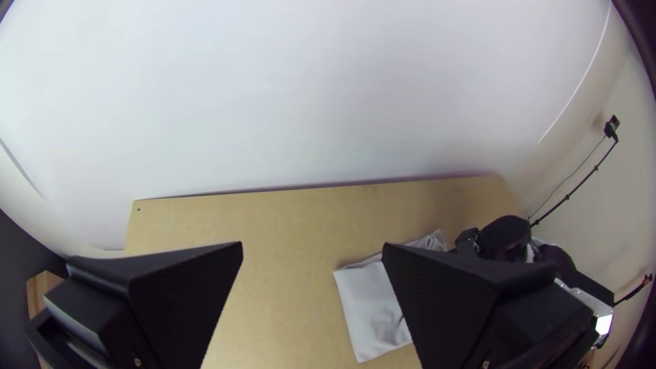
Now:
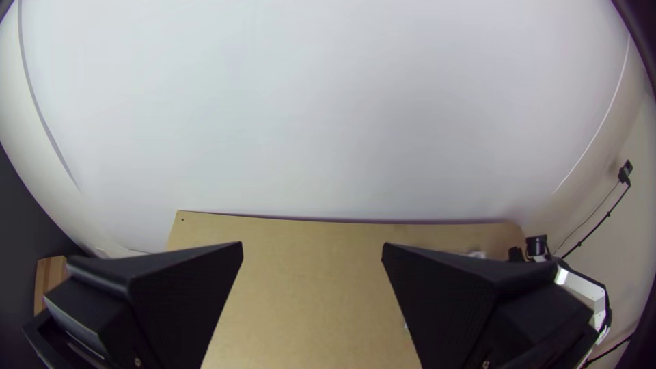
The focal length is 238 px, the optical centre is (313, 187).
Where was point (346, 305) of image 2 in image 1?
[318, 281]
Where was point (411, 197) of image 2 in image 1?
[379, 154]
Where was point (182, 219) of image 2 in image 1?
[139, 209]
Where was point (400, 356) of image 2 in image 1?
[385, 332]
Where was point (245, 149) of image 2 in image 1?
[183, 123]
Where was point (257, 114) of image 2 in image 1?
[186, 82]
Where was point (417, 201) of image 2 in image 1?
[387, 157]
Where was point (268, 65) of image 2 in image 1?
[188, 27]
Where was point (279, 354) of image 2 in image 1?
[251, 342]
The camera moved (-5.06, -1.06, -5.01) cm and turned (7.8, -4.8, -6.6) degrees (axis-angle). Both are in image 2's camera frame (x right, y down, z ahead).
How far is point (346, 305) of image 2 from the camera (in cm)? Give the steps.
In image 1: (318, 281)
Lens distortion: too large to triangulate
Estimated depth ~ 45.1 cm
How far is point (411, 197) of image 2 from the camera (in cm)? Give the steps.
In image 1: (379, 154)
Lens distortion: too large to triangulate
Estimated depth ~ 56.4 cm
